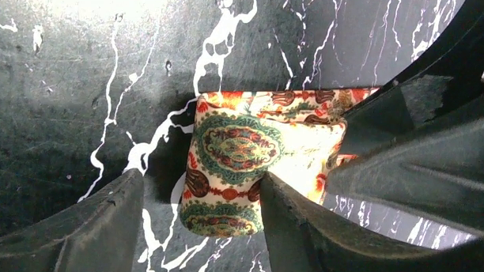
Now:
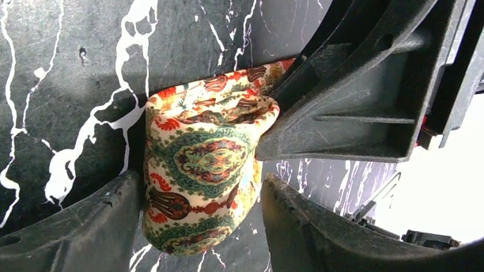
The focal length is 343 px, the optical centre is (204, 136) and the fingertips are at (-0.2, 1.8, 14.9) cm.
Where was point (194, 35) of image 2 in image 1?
[266, 60]
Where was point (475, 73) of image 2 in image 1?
out of view
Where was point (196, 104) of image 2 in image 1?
[261, 112]
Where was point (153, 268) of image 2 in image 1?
[201, 268]
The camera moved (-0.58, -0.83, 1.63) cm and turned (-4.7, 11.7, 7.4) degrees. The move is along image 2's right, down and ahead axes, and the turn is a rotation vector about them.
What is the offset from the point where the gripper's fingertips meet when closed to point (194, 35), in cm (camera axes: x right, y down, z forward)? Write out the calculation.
In image 1: (266, 60)
Lens distortion: small
With the camera's turn undone = (266, 60) rotated by (4.7, -11.7, -7.4) degrees = (184, 28)
Disparity in x = 184 - 194 = -10 px
Pixels from centre = 184 - 204 = -20 px
Depth = (focal length × move right - pixels from centre × move ahead) / disparity = (343 × (-0.58) - (-20) × 1.63) / (-10) = (-198.94 - (-32.6)) / (-10) = -166.34 / (-10) = 16.6 cm
Right of the camera = (x - centre x) × depth / focal length = (194 - 204) × 16.6 / 343 = -0.5 cm
Down from the camera = (y - centre y) × depth / focal length = (35 - 136) × 16.6 / 343 = -4.9 cm
From the fingertips = (right, down, depth) - fingertips = (-0.5, -4.9, 16.6) - (-0.2, 1.8, 14.9) = (-0.3, -6.7, 1.7) cm
Between the fingers? no
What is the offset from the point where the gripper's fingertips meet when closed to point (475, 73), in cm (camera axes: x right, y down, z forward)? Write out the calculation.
In image 1: out of view, so can't triangulate
Estimated depth ≈ 15.8 cm
Right of the camera ≈ 12.7 cm
Down from the camera ≈ -3.0 cm
From the fingertips = (right, down, depth) - fingertips = (12.7, -3.0, 15.8) - (-0.2, 1.8, 14.9) = (12.9, -4.8, 0.9) cm
Between the fingers? no
